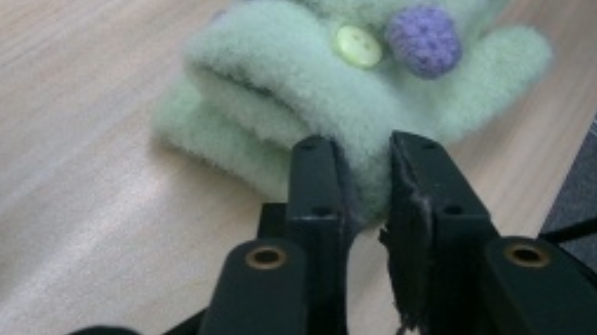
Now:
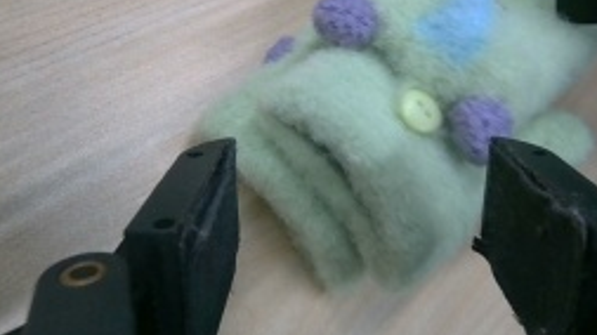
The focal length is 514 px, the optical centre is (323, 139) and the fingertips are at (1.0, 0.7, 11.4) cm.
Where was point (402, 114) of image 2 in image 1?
[341, 51]
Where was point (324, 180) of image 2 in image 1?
[275, 126]
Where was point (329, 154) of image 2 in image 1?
[274, 97]
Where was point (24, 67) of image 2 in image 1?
out of view
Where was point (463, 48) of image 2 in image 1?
out of view
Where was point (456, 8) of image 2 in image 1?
out of view
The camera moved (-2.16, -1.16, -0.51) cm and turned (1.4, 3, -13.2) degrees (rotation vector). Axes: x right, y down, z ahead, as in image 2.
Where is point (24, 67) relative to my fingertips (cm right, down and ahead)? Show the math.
In image 1: out of view, so can't triangulate
Depth ≈ 12.3 cm
Right of the camera = (x − centre x) × depth / focal length = (24 − 323) × 12.3 / 514 = -7.2 cm
Down from the camera = (y − centre y) × depth / focal length = (67 − 139) × 12.3 / 514 = -1.7 cm
From the fingertips = (right, down, depth) − fingertips = (-7.2, -1.7, 12.3) − (1.0, 0.7, 11.4) = (-8.2, -2.4, 0.9) cm
Between the fingers? no
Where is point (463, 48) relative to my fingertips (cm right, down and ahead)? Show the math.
In image 1: out of view, so can't triangulate
Depth ≈ 12.6 cm
Right of the camera = (x − centre x) × depth / focal length = (463 − 323) × 12.6 / 514 = 3.4 cm
Down from the camera = (y − centre y) × depth / focal length = (48 − 139) × 12.6 / 514 = -2.2 cm
From the fingertips = (right, down, depth) − fingertips = (3.4, -2.2, 12.6) − (1.0, 0.7, 11.4) = (2.4, -2.9, 1.2) cm
Between the fingers? no
